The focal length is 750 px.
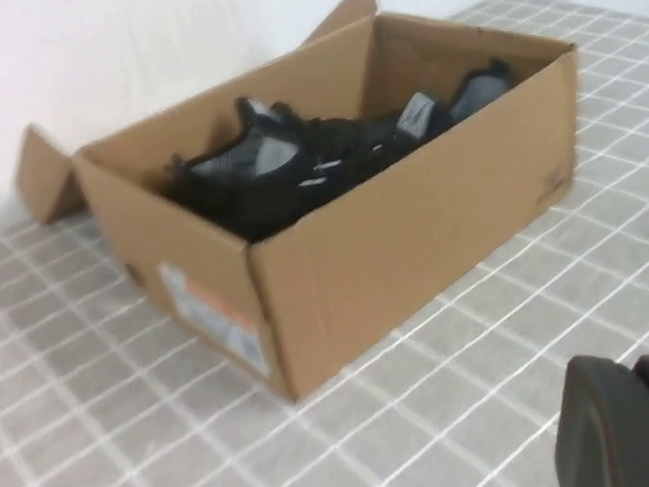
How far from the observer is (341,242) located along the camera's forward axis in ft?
1.473

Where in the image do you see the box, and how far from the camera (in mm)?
(437, 207), 501 mm

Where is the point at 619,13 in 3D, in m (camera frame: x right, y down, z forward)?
(0.363, -0.283, 0.926)

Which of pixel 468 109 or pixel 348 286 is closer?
pixel 348 286

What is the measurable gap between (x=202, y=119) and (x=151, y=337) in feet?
0.622

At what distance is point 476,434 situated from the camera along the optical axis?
1.399 feet

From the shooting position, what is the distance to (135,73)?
0.757m

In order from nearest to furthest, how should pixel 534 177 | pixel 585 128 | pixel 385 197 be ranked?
pixel 385 197
pixel 534 177
pixel 585 128

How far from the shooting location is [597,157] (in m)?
0.657

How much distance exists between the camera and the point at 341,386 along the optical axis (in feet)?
1.566

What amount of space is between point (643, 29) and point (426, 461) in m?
0.668

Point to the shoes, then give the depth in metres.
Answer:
(315, 164), 0.594 metres

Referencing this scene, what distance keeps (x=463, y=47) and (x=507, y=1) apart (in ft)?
1.511

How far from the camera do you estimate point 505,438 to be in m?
0.420

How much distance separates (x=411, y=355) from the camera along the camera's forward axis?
48.8cm

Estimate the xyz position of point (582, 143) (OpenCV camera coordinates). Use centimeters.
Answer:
(23.6, -9.2, 68.5)

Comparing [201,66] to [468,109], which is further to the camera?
[201,66]

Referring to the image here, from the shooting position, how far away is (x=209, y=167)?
596 millimetres

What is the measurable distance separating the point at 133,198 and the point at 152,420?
0.144 meters
